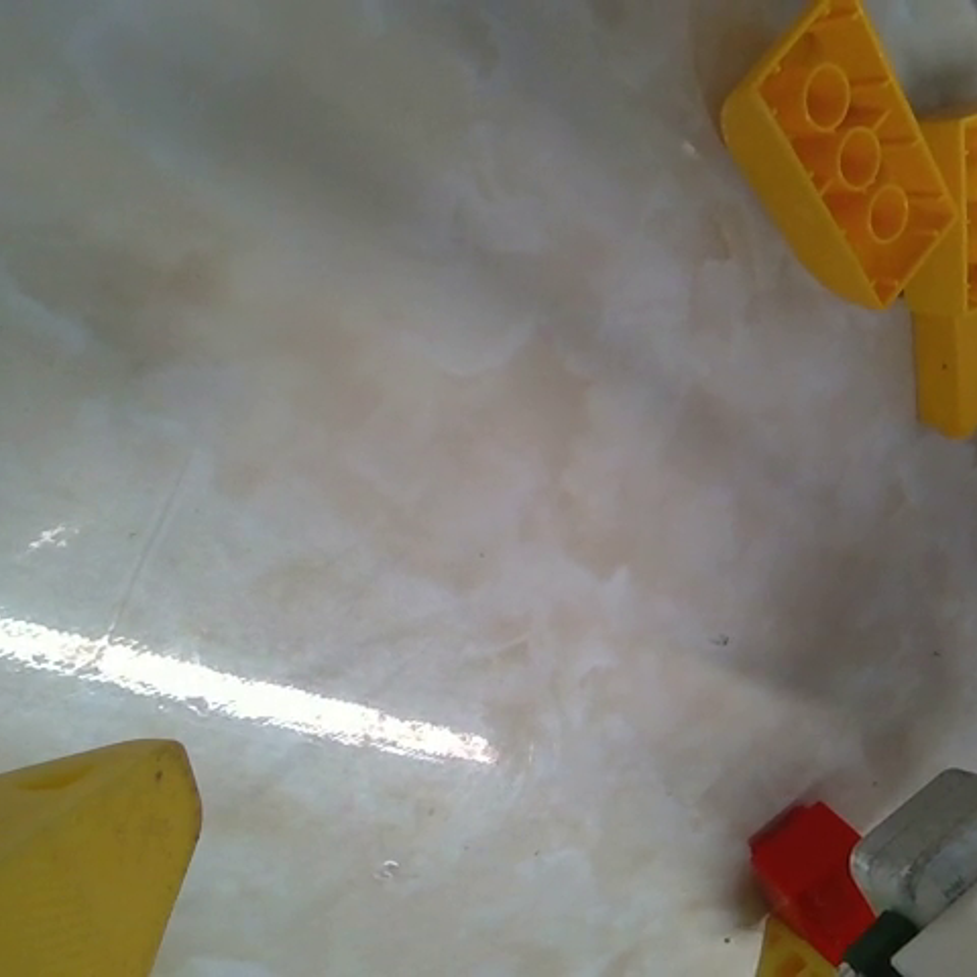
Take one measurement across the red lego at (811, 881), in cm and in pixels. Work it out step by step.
True size ≈ 3.8 cm
Opposite edges: (778, 919), (856, 833)
Apparent size = √((856 - 778)² + (919 - 833)²) = 116 px
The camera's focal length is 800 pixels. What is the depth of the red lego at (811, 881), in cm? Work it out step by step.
Depth = focal length × true size / apparent size = 800 × 3.8 / 116 = 26.2 cm
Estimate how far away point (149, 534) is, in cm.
14.7
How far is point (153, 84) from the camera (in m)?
0.127
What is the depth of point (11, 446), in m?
0.133
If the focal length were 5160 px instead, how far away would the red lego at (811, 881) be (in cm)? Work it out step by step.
Depth = focal length × true size / apparent size = 5160 × 3.8 / 116 = 169.0 cm
